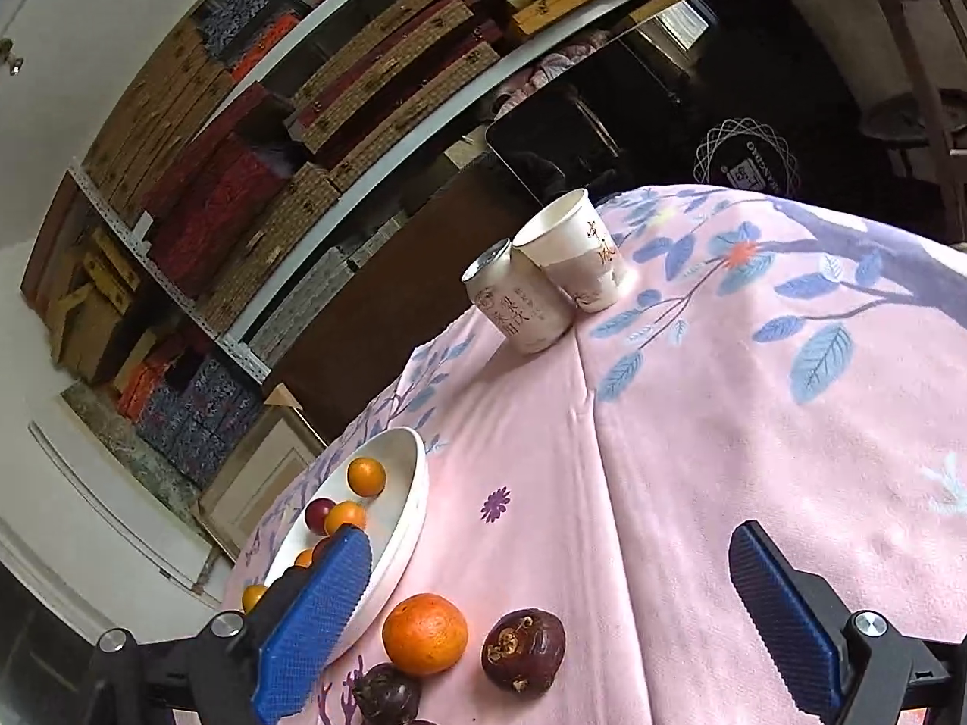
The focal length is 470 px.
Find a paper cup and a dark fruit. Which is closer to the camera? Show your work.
Paper cup: pixel (567, 239), depth ≈ 33.1 cm
Dark fruit: pixel (525, 645), depth ≈ 17.6 cm
Depths: 17.6 < 33.1
Closer: dark fruit
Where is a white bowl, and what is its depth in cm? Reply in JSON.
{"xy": [390, 550], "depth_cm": 27.1}
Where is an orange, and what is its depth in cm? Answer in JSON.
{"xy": [424, 635], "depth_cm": 20.2}
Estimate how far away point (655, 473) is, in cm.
21.9
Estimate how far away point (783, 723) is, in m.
0.106
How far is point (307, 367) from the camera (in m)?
1.178
